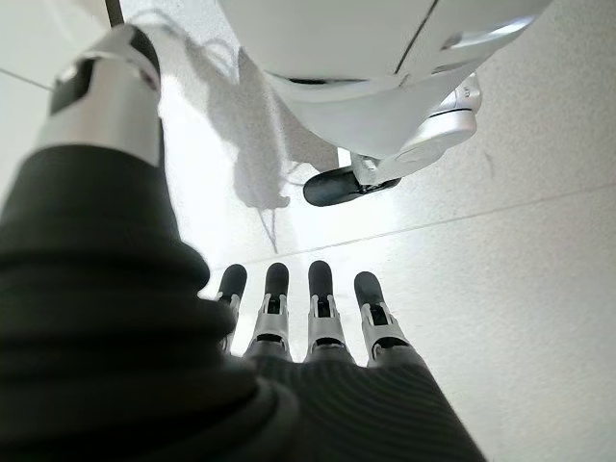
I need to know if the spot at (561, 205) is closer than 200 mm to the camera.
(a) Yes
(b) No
b
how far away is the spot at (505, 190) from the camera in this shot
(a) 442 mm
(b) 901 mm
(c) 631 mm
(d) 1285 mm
a
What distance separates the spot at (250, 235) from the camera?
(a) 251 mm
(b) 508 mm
b
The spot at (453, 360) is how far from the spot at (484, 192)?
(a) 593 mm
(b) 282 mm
b
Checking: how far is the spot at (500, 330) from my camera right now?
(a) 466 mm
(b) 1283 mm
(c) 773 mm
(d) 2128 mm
a
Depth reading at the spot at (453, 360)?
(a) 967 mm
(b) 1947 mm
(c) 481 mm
c
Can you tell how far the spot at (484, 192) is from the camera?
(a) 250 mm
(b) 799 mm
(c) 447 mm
c
